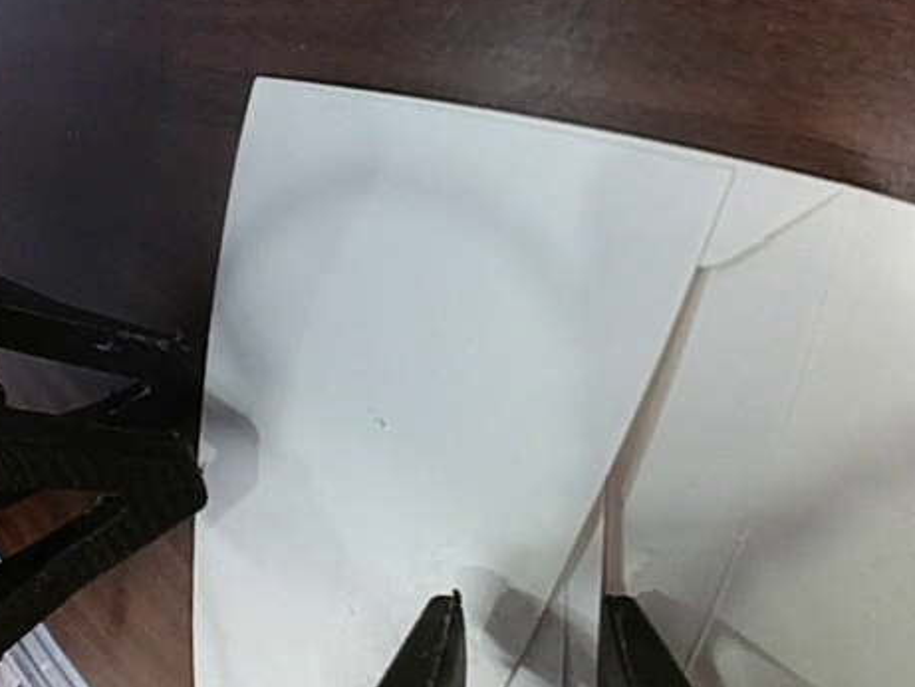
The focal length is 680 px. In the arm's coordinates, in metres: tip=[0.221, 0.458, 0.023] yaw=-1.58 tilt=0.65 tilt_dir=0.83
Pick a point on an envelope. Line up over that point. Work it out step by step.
Envelope: pixel (534, 368)
Spot straight below the gripper: (549, 614)
Error right in the picture ≈ -0.001 m
Error up in the picture ≈ 0.041 m
Picture right, in the arm's axes = (cos(yaw), sin(yaw)) = (cos(-1.58), sin(-1.58)) = (-0.009, -1.000)
Picture up, in the arm's axes = (-sin(yaw), cos(yaw)) = (1.000, -0.009)
Move = error right × picture right + error up × picture up = -0.001 × (-0.009, -1.000) + 0.041 × (1.000, -0.009) = (0.041, 0.001) m
Goal = tip + move = (0.221, 0.458) + (0.041, 0.001) = (0.262, 0.459) m
Length of the move = √(0.041² + 0.001²) = 0.041 m
Already lined up (within 0.02 m)? 0.041 ≥ 0.02, so no
